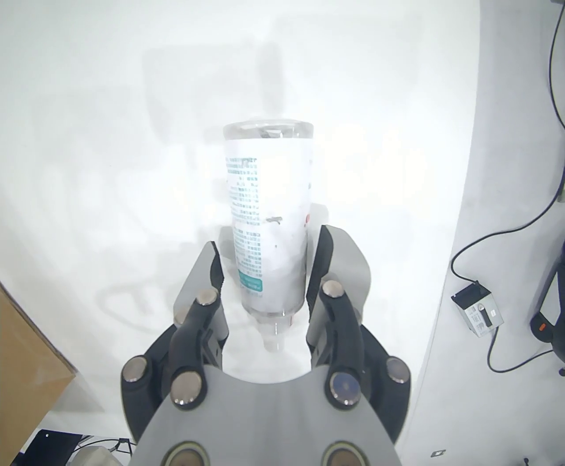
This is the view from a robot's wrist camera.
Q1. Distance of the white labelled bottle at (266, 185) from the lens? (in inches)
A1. 3.4

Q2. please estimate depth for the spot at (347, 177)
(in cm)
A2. 12.2

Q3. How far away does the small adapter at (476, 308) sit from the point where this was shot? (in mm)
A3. 851

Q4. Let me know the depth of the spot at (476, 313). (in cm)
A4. 86.2

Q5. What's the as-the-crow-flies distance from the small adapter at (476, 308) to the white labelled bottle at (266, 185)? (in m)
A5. 1.181

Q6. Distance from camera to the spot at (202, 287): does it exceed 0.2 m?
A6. no

